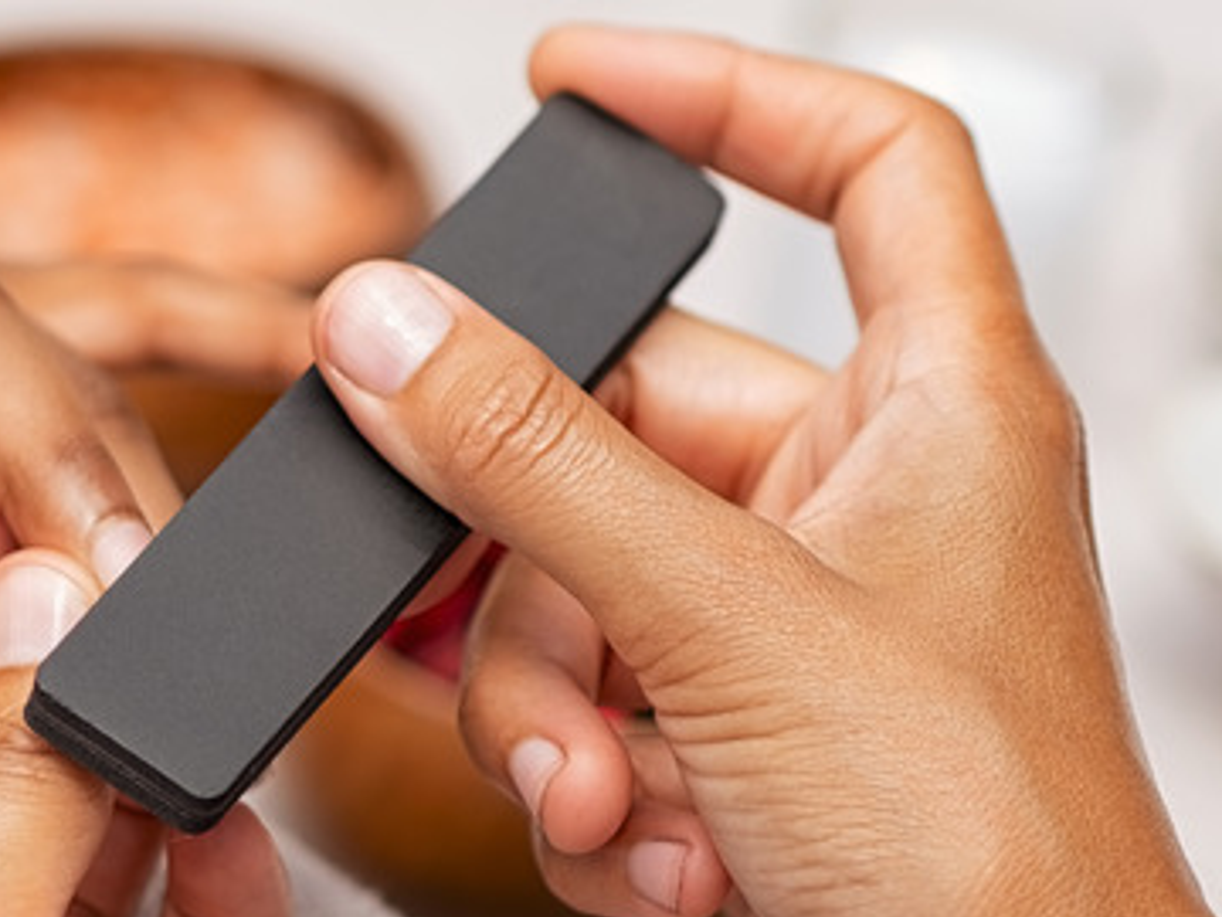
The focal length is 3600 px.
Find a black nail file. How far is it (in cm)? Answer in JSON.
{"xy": [341, 504], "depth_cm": 38.6}
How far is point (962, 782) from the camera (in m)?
0.367
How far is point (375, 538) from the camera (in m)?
0.385
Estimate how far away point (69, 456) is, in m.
0.396
